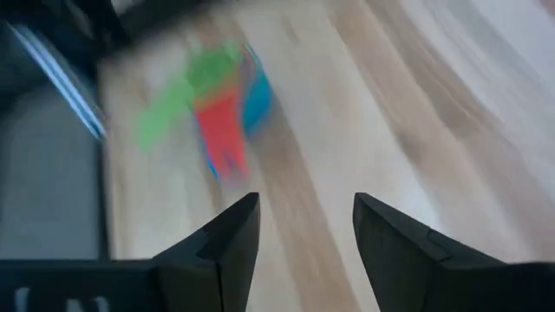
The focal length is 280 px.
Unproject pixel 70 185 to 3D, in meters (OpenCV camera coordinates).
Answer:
(-0.254, 0.033, 0.333)

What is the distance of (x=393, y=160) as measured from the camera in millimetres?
253

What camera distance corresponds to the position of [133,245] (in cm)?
28.9

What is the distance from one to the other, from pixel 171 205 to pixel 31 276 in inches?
10.84

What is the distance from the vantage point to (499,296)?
0.043 metres

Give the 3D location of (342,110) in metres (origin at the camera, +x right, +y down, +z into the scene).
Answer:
(0.059, -0.047, 0.280)

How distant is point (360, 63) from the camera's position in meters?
0.290

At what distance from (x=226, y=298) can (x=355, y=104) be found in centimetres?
24.5

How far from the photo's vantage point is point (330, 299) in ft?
0.758

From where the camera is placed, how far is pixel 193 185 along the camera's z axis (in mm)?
294

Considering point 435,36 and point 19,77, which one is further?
point 19,77

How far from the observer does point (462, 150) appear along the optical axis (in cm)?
24.2

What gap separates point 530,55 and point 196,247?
1.076ft

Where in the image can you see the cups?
(218, 104)

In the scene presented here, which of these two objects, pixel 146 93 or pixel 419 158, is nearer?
pixel 419 158

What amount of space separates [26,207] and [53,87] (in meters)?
0.169

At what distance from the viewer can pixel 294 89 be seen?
0.300m

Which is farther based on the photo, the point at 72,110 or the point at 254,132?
the point at 72,110
